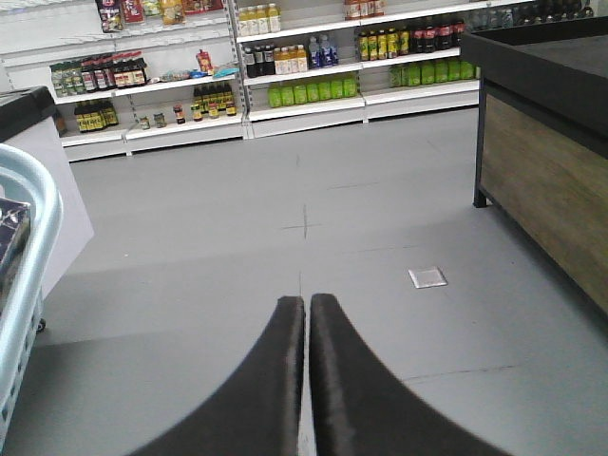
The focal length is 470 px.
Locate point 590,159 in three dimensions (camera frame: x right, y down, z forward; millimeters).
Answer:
(739, -136, 1211)

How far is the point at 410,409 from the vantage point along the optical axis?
0.229ft

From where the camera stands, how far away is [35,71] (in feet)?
12.18

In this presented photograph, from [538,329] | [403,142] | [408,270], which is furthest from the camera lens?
[403,142]

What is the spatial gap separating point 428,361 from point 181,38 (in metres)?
3.16

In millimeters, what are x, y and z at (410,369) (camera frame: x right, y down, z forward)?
(309, 446, 1338)

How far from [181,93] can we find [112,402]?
2845 millimetres

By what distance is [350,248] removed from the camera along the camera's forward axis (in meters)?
1.97

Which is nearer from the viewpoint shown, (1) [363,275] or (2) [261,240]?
(1) [363,275]

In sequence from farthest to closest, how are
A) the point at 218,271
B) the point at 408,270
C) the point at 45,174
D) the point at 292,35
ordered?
1. the point at 292,35
2. the point at 218,271
3. the point at 408,270
4. the point at 45,174

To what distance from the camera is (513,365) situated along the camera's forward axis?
4.272ft

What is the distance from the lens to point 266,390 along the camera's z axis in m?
0.07

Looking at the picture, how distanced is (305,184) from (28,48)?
101.84 inches

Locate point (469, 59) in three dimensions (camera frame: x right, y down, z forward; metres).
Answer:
(0.645, -0.589, 1.814)

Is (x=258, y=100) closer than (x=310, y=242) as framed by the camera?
No

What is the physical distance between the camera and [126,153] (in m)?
3.63

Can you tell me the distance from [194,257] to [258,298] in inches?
18.72

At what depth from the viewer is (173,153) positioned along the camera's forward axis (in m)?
3.52

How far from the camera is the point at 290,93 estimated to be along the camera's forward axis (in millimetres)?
3638

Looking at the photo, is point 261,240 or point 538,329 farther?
point 261,240

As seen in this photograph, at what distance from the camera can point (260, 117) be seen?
3.56 meters

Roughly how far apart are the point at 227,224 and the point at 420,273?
1009 mm

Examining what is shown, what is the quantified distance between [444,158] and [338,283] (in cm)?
134.4
